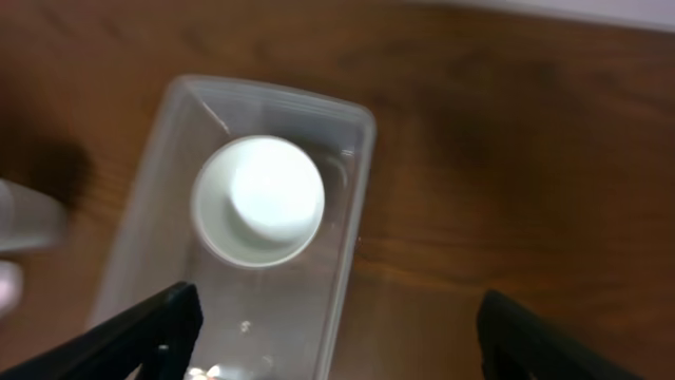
Question: Which way should the end effector shift to line up with the white bowl at (x=258, y=201), left or right?
A: left B: right
Answer: A

Question: Is the gap between the fingertips and the container at (x=270, y=307) smaller than 0.13 m?
A: No B: Yes
Answer: A

Question: Along the approach direction, how far is the white bowl at (x=258, y=201) past the fingertips?
A: 0.108 m B: 0.229 m
Answer: B

